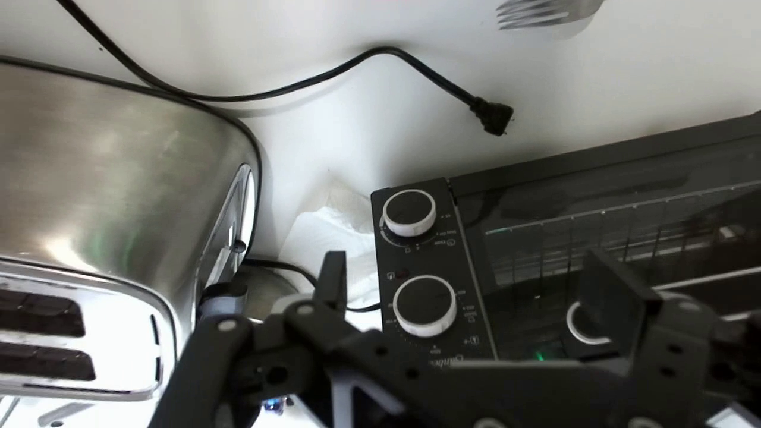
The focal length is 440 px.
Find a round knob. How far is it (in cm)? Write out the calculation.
Location: (424, 298)
Edge pixels: (393, 308), (455, 304)
Span in pixels = √((455 - 393)² + (308 - 304)²) = 62 px
True span ≈ 4.2 cm
Distance from the camera = focal length · true span / span in pixels = 440 · 4.2 / 62 = 29.8 cm
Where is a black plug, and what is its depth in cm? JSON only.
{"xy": [492, 112], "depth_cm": 35.0}
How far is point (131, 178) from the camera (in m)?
0.27
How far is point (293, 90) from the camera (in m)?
0.35
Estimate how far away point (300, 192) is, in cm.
42.4
